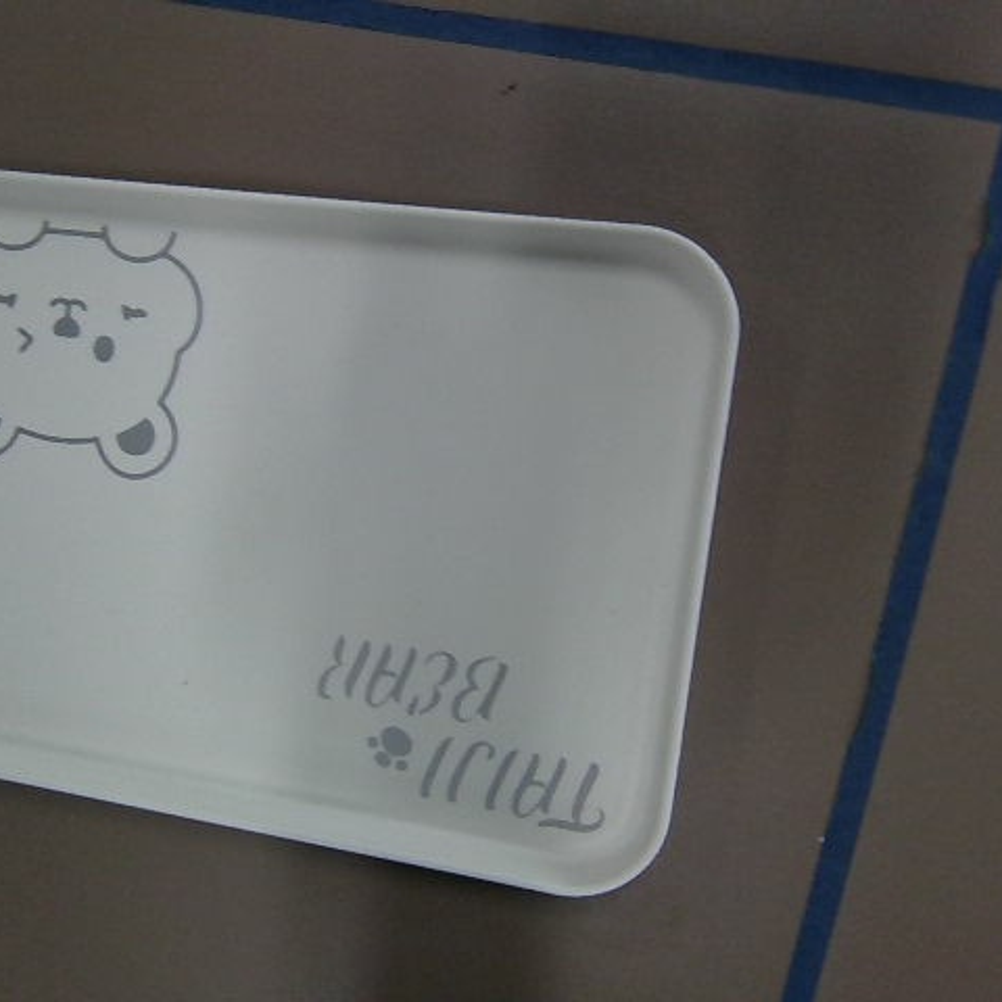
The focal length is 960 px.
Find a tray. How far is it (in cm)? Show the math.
Position in the image: (284, 516)
Edge pixels: (258, 830), (312, 200)
Apparent span = √((312 - 258)² + (830 - 200)²) = 632 px
Actual span ≈ 22.4 cm
Distance from the camera = focal length × actual span / apparent span = 960 × 22.4 / 632 = 34.0 cm
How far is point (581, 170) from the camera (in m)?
0.322
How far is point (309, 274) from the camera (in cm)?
33.9
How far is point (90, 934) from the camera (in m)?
0.369
